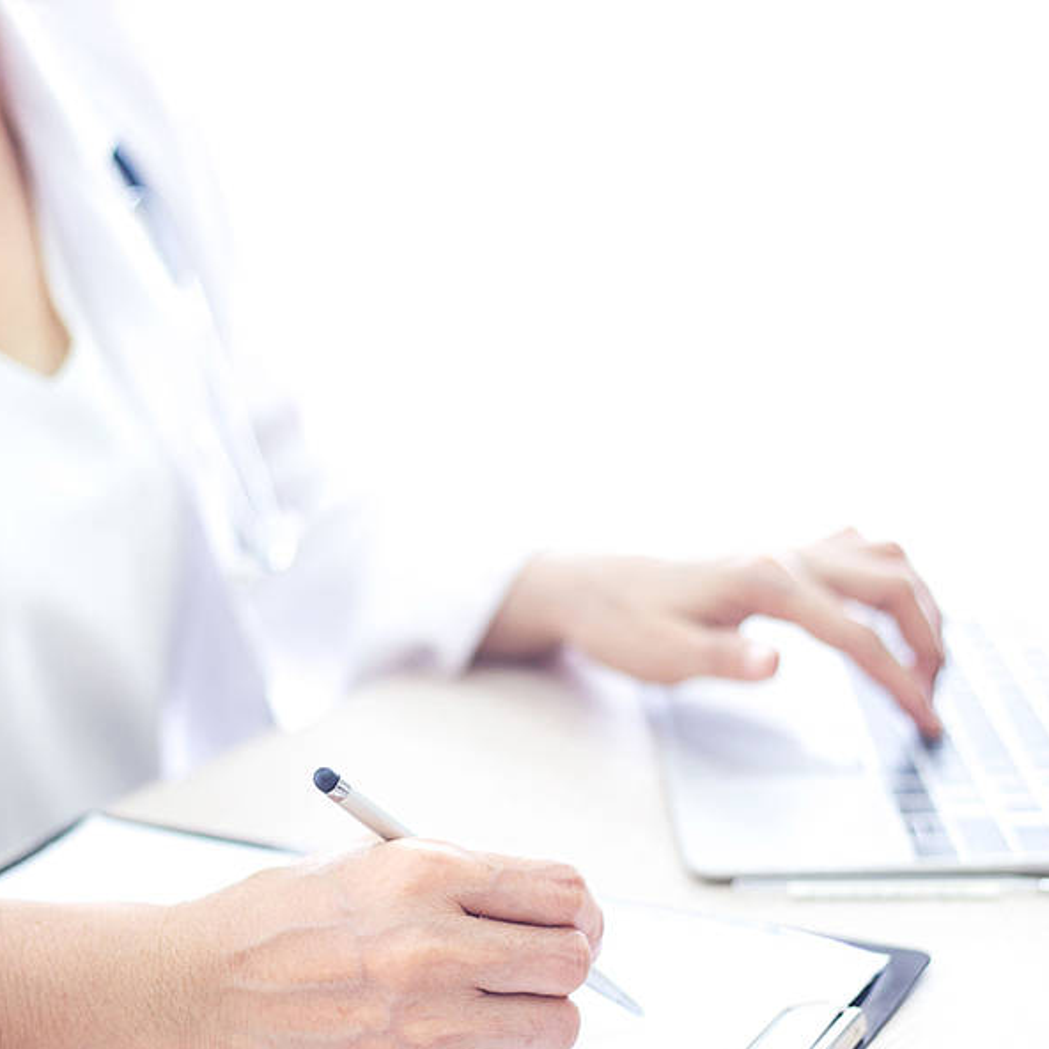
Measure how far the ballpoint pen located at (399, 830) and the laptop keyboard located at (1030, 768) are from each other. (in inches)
I get 11.6 in.
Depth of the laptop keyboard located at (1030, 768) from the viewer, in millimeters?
Close to 981 mm.
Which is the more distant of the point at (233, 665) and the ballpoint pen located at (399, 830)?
The point at (233, 665), I'd say.
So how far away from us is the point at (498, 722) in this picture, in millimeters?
Estimated at 1065 mm.
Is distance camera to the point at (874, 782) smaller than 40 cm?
No
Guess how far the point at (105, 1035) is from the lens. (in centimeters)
Close to 77.0 cm.
